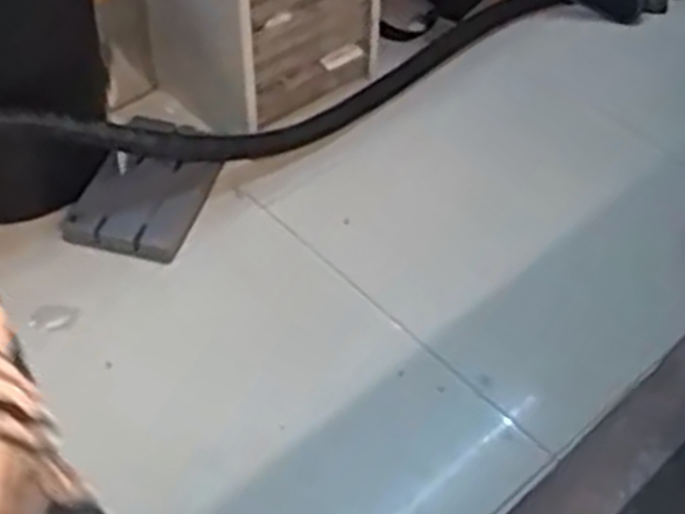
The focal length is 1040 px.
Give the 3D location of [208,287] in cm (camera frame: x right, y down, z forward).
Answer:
(-19.3, 4.3, 156.8)

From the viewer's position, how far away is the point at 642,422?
1.647 feet

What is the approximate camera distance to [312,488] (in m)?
1.352

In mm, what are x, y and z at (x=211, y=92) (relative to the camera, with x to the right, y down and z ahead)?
(-212, -272, 1742)

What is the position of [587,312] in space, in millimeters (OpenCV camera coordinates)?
(372, 84, 1555)

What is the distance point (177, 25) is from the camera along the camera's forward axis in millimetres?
1699

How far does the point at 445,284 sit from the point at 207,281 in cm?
35.5

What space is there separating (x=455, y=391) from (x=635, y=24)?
0.990m

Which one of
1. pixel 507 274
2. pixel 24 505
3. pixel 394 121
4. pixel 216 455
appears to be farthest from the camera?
pixel 394 121

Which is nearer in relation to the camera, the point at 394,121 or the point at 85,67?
the point at 85,67

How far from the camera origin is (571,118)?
193.7 cm

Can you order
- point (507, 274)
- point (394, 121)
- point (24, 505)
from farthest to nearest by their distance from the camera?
point (394, 121) → point (507, 274) → point (24, 505)

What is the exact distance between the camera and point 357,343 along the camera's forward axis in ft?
4.973

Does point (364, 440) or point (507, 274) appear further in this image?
point (507, 274)

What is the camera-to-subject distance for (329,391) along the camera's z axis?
1.468 metres

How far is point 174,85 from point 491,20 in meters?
0.641

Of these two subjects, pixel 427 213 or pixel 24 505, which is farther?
pixel 427 213

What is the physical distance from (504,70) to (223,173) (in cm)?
60.8

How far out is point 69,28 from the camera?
4.895 feet

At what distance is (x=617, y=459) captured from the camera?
0.490 meters

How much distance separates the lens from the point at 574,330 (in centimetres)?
150.9

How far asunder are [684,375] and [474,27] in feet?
5.079

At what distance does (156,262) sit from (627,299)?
709mm
